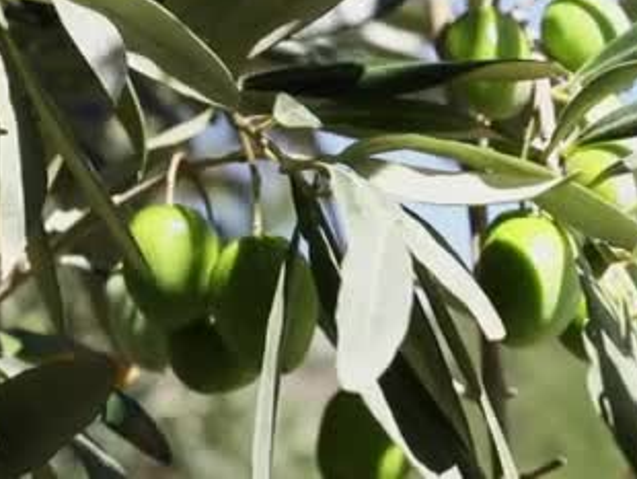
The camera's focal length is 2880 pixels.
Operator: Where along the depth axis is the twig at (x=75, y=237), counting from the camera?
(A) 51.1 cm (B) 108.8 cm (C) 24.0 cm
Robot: A
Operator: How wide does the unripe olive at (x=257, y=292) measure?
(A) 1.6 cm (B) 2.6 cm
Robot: A
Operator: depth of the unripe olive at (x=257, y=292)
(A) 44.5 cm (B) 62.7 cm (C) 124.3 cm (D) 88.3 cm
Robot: A
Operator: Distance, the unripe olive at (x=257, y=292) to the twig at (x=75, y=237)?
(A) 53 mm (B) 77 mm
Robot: B
